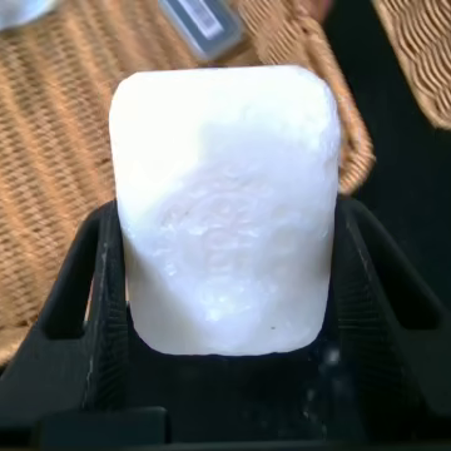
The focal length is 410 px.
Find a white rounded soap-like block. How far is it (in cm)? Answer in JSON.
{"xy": [224, 133], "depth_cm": 9.7}
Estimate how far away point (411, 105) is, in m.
0.282
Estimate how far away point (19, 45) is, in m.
0.269
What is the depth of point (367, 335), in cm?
9.0
